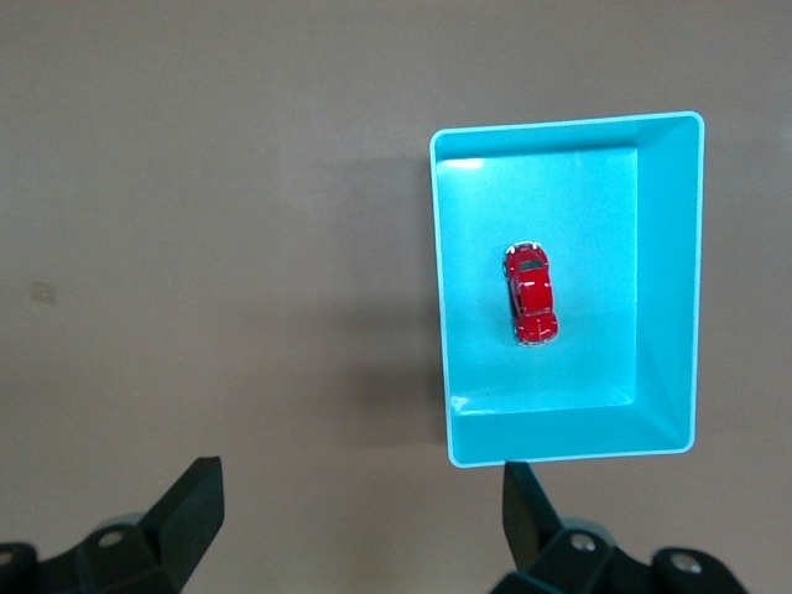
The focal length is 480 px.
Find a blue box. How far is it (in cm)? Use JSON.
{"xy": [603, 191], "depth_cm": 52.4}
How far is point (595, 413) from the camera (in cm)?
54.4
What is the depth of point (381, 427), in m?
0.571
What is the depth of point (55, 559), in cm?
10.8
